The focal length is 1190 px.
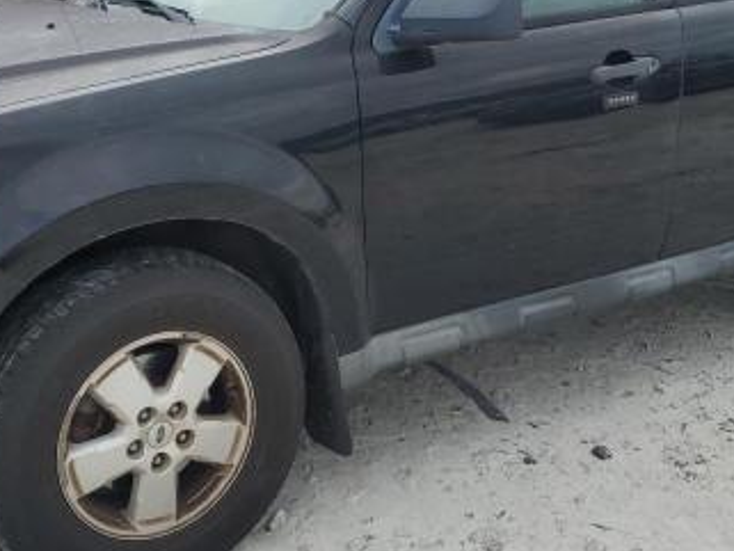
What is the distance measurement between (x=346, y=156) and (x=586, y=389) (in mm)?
1443

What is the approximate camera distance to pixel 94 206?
2427 millimetres

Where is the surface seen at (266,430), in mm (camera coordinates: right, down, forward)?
(-234, 359, 2807)

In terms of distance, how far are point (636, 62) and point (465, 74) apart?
1.97 ft

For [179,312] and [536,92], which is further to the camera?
[536,92]

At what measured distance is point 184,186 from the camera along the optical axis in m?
2.53

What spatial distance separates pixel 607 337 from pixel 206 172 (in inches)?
83.9

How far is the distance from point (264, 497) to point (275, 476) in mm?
56

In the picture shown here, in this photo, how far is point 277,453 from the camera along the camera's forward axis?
2.85 metres

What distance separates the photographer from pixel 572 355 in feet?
13.5

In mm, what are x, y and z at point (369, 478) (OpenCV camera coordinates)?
(5, 548, 3296)

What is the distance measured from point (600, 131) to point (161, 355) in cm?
137

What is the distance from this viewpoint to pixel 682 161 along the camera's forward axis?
137 inches

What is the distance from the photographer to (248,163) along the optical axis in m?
2.62

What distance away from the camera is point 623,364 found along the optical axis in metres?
4.05

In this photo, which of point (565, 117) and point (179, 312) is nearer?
point (179, 312)

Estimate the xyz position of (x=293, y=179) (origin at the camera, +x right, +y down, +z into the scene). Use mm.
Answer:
(-166, -219, 2700)

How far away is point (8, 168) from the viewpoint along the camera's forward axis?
2361 millimetres

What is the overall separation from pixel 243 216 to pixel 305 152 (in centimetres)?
22

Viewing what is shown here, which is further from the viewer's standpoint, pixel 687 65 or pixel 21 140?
pixel 687 65

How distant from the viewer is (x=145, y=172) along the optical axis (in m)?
2.48
